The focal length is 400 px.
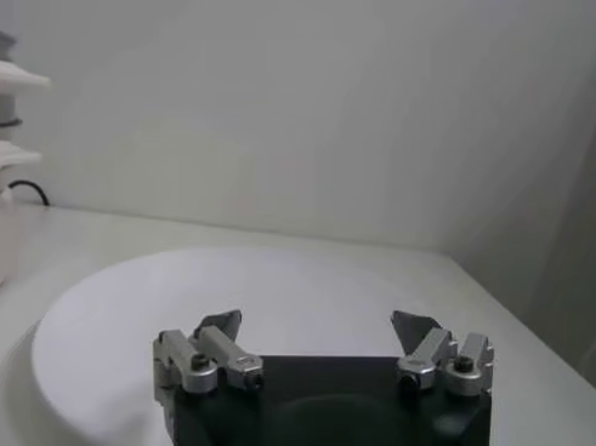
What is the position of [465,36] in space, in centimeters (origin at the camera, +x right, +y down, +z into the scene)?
(24.8, -27.6, 59.5)

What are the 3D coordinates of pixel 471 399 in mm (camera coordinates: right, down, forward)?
(61, 62, 139)

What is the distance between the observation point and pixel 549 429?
10.81 inches

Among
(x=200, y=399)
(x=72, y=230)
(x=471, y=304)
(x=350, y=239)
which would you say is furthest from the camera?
(x=350, y=239)

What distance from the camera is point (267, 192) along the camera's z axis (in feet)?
2.12

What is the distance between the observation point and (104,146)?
0.62 meters

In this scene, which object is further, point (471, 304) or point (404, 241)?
point (404, 241)

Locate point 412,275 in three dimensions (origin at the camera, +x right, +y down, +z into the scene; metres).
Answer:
(0.157, 0.073, 0.553)

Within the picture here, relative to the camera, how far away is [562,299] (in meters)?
0.73

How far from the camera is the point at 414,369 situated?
0.14 m

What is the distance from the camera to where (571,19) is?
596mm

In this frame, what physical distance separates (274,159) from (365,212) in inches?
6.79

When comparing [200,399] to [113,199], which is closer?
[200,399]

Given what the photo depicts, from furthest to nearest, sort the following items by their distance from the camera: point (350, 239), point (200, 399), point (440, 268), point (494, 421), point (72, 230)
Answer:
point (350, 239) → point (440, 268) → point (72, 230) → point (494, 421) → point (200, 399)

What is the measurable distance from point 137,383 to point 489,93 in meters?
0.62

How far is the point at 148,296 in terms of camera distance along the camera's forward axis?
0.35 m

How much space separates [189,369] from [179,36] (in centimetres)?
56.2

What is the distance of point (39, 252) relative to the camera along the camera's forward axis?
1.499ft

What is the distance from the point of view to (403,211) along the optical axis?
0.67 meters

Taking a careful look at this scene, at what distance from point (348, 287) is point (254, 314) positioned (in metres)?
0.13

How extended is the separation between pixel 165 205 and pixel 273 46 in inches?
11.62

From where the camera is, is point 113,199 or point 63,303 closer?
point 63,303

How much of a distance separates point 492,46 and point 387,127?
19.2 cm
